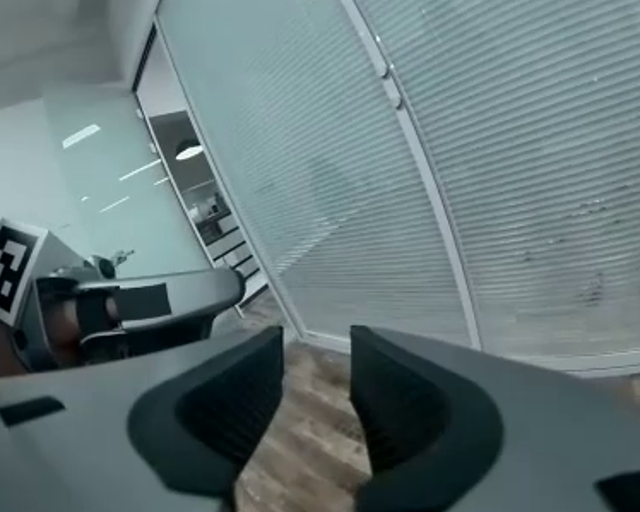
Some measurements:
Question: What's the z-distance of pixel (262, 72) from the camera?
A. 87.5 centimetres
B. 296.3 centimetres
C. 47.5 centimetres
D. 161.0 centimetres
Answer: A

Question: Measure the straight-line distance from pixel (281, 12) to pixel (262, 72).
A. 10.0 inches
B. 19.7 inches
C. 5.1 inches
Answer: A

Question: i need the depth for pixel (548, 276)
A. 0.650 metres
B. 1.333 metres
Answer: A

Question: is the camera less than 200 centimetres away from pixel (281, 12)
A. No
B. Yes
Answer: B

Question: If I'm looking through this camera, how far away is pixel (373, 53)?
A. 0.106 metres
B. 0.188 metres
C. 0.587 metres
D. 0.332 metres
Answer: C

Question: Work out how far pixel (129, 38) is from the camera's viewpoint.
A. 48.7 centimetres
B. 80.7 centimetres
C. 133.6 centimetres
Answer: C

